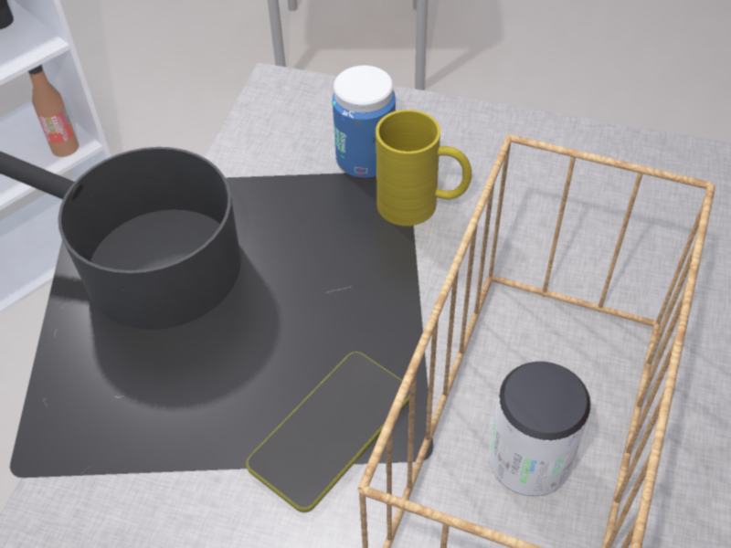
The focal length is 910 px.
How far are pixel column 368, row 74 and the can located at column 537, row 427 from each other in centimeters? 45.3 centimeters
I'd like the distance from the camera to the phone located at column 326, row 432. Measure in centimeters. 83.3 centimeters
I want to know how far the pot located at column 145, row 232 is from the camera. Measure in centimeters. 99.8 centimeters
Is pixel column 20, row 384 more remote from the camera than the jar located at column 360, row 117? Yes
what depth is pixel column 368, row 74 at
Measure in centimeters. 98.7 centimeters
